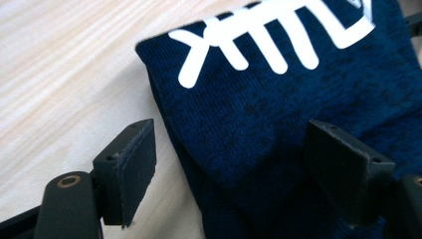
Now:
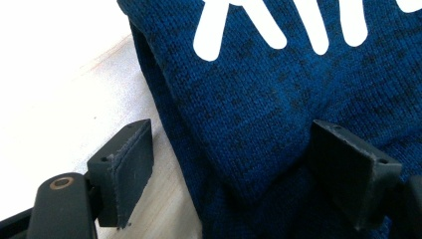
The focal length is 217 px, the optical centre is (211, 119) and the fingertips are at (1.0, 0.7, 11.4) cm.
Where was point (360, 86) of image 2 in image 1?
[324, 98]
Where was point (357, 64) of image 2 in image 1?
[318, 82]
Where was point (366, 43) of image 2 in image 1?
[319, 67]
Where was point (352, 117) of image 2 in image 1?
[327, 119]
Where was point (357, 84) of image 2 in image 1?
[322, 96]
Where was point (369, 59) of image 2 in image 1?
[325, 78]
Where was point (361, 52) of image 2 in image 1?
[318, 73]
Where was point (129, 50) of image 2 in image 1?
[145, 73]
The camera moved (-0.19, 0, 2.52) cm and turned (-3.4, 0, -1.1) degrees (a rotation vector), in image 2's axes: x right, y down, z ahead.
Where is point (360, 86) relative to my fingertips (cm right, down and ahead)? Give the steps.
Same point in image 1: (324, 98)
Lens distortion: small
With the camera's turn undone = (324, 98) rotated by (3.4, 0, 1.1) degrees = (325, 87)
Parallax in x = 325 − 360 = -35 px
Pixels from centre = 325 − 211 = 114 px
Depth = (focal length × move right − pixels from centre × move ahead) / parallax = (217 × (-0.19) − 114 × 2.52) / (-35) = (-41.23 − 287.28) / (-35) = -328.51 / (-35) = 9.4 cm
Right of the camera = (x − centre x) × depth / focal length = (360 − 211) × 9.4 / 217 = 6.5 cm
Down from the camera = (y − centre y) × depth / focal length = (86 − 119) × 9.4 / 217 = -1.4 cm
From the fingertips = (right, down, depth) − fingertips = (6.5, -1.4, 9.4) − (1.0, 0.7, 11.4) = (5.5, -2.1, -2.0) cm
Would the fingertips close on that exact spot? no
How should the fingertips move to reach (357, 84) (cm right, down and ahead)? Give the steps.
Same point in image 1: (322, 96)
Lens distortion: small
With the camera's turn undone = (322, 96) rotated by (3.4, 0, 1.1) degrees = (323, 85)
Parallax in x = 323 − 357 = -34 px
Pixels from centre = 323 − 211 = 112 px
Depth = (focal length × move right − pixels from centre × move ahead) / parallax = (217 × (-0.19) − 112 × 2.52) / (-34) = (-41.23 − 282.24) / (-34) = -323.47 / (-34) = 9.5 cm
Right of the camera = (x − centre x) × depth / focal length = (357 − 211) × 9.5 / 217 = 6.4 cm
Down from the camera = (y − centre y) × depth / focal length = (84 − 119) × 9.5 / 217 = -1.5 cm
From the fingertips = (right, down, depth) − fingertips = (6.4, -1.5, 9.5) − (1.0, 0.7, 11.4) = (5.4, -2.2, -1.9) cm
Would the fingertips close on that exact spot? no
